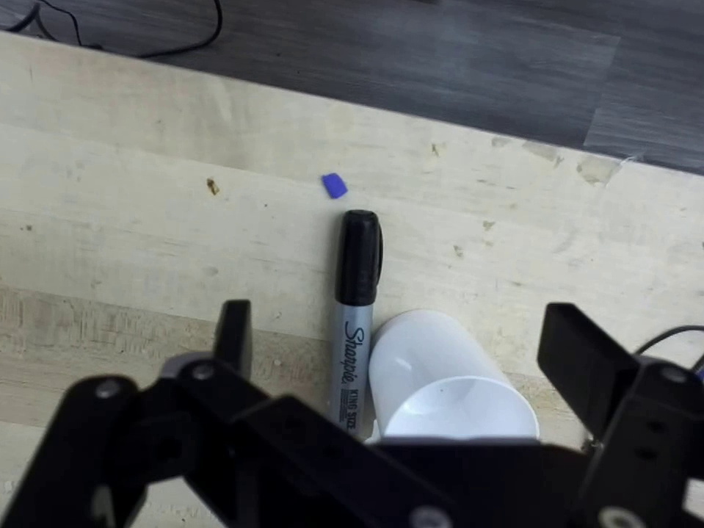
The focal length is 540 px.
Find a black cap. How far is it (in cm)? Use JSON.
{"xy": [360, 231], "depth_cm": 28.0}
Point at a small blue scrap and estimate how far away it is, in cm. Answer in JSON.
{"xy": [334, 183], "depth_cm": 29.0}
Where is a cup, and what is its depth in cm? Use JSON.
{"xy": [445, 396], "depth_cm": 32.2}
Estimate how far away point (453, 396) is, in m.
0.32
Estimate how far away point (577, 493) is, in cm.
7.8
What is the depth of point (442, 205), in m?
0.30
